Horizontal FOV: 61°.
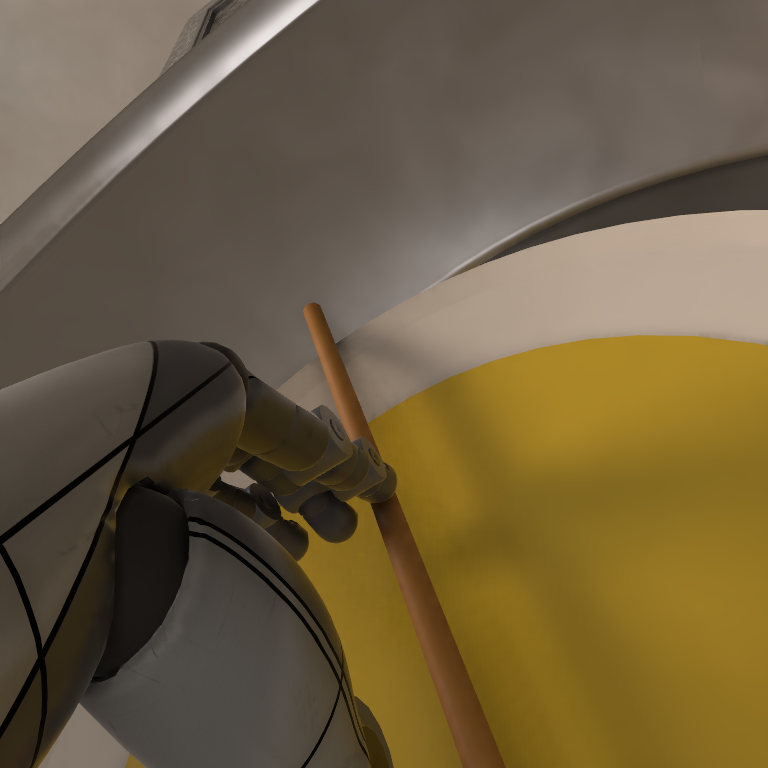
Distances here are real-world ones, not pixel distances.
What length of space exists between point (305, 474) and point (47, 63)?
319.0 centimetres

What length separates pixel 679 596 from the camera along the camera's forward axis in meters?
0.180

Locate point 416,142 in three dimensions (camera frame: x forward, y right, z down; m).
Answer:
(0.396, 0.020, -0.146)

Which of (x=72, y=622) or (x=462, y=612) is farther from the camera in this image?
(x=462, y=612)

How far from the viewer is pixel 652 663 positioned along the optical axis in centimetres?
17.3

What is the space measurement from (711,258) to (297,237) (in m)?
0.247

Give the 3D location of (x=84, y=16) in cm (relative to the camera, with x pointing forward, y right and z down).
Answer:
(262.4, -119.9, -147.1)

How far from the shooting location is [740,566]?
17.6cm

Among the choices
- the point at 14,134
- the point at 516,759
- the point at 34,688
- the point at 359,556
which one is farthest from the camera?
the point at 14,134

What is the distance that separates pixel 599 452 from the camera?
0.222 meters

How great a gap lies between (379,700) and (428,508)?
0.069 m

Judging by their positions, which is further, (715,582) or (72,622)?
(715,582)

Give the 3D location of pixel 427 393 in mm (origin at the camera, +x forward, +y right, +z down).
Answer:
(289, 19, 4)

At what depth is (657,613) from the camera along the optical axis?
0.591ft

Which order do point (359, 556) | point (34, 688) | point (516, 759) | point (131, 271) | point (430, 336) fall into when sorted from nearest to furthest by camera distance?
point (34, 688) < point (516, 759) < point (359, 556) < point (430, 336) < point (131, 271)

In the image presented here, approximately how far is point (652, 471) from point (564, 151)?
0.227 metres

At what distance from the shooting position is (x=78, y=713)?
0.270 metres

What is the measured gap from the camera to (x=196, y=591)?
0.080 metres

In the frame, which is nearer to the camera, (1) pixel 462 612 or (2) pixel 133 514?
(2) pixel 133 514

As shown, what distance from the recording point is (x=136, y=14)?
103.89 inches

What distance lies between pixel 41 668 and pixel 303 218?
14.58 inches

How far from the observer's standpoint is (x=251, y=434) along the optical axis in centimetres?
15.1

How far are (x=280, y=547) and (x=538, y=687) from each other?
12.4cm
